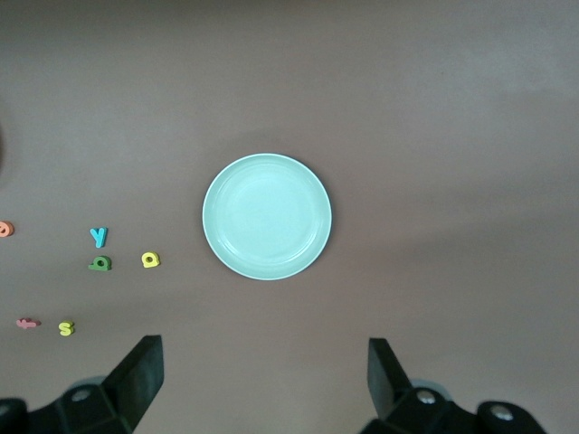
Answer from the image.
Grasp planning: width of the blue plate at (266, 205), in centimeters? Something like 19.7 cm.
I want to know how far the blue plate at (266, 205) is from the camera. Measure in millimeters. Its depth is about 555 mm.
